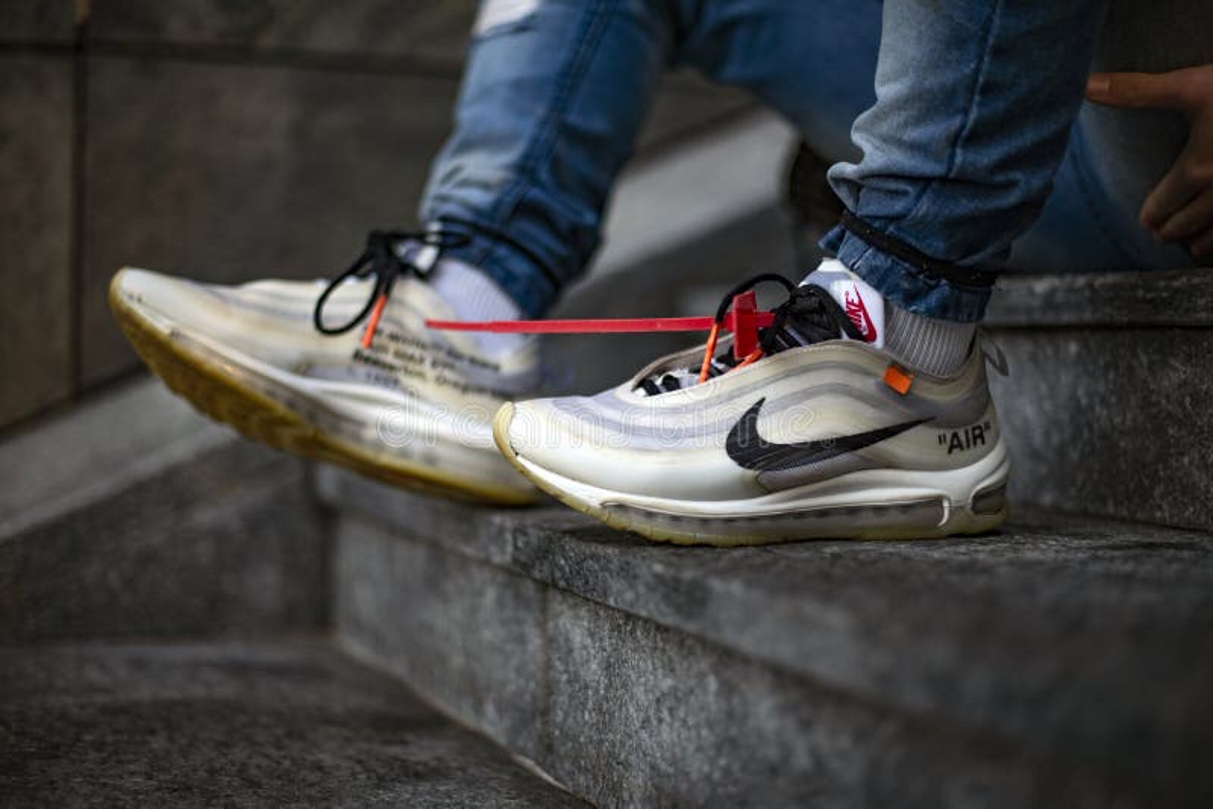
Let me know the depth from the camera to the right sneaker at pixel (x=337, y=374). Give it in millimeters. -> 1234
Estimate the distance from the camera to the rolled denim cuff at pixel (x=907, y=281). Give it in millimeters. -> 1045
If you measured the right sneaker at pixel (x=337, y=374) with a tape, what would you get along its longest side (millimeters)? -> 308
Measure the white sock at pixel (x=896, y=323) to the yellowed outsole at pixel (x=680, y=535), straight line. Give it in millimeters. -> 172
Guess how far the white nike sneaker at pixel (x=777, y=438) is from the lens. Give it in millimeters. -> 1037
